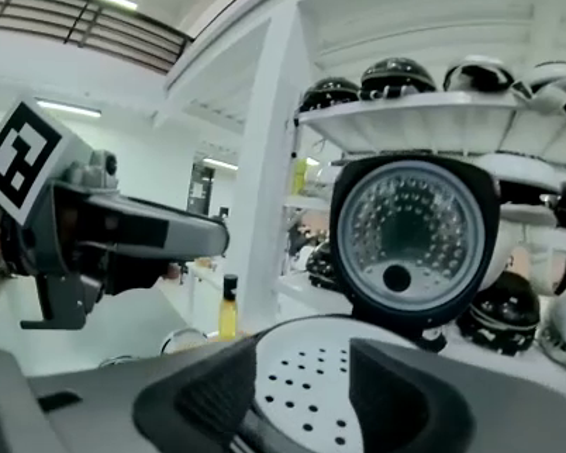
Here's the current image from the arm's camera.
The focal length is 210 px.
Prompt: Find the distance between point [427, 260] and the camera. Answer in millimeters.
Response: 278 mm

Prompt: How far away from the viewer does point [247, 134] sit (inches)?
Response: 43.4 in

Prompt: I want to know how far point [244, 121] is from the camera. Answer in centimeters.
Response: 349.1 cm

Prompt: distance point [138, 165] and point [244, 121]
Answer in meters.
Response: 2.136 m

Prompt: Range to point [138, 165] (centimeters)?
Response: 357.6 cm

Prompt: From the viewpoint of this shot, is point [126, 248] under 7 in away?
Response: Yes

